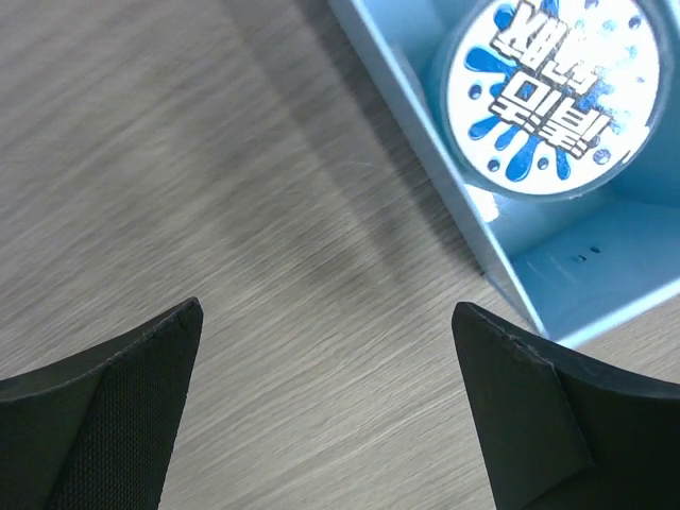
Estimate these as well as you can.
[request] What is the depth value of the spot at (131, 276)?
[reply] 20.4 centimeters.
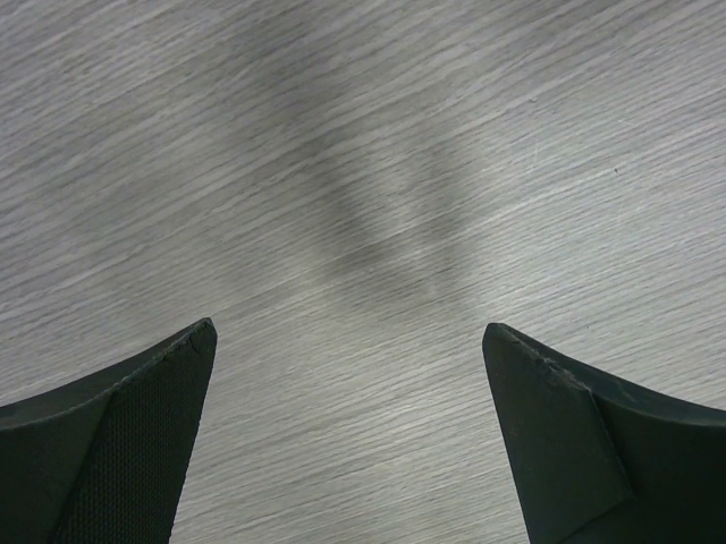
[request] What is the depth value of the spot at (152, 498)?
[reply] 10.3 centimeters.
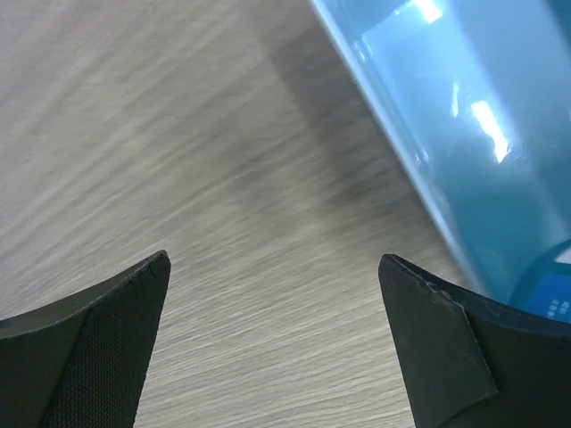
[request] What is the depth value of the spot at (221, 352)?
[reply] 22.5 centimeters.
